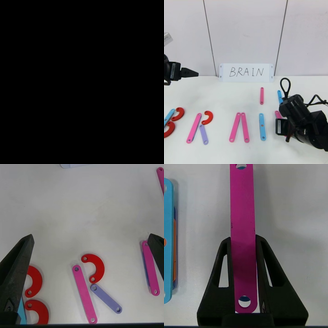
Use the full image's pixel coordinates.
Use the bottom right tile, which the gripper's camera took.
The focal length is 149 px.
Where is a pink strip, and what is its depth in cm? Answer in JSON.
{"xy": [243, 232], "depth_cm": 12.1}
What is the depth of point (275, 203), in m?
0.135
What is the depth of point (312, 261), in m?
0.132
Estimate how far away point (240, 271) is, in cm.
12.2
